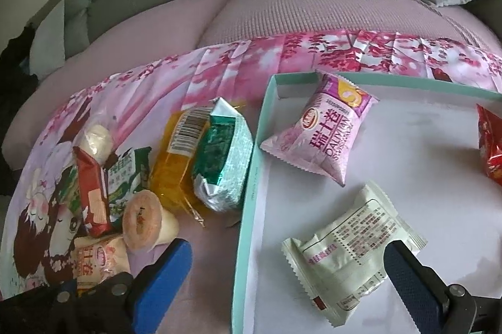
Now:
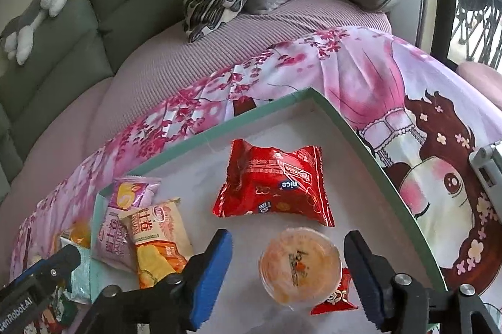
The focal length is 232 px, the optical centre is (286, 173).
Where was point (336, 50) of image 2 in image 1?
[500, 74]
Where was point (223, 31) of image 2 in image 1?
[394, 1]
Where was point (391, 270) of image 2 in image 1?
on the gripper
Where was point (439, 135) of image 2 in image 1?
out of view
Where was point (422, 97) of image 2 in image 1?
out of view
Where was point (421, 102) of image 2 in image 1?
out of view
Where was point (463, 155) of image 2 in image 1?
out of view
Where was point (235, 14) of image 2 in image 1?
out of view
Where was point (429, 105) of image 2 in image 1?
out of view
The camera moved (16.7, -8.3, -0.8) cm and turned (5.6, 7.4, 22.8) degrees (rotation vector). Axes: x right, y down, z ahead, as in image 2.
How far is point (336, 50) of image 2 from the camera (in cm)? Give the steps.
Match in image 1: (500, 74)
Lens distortion: too large to triangulate
Depth by eye ≈ 30.6 cm
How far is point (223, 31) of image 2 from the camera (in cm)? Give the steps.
Match in image 1: (394, 1)
Lens distortion: too large to triangulate
Depth by eye ≈ 41.7 cm
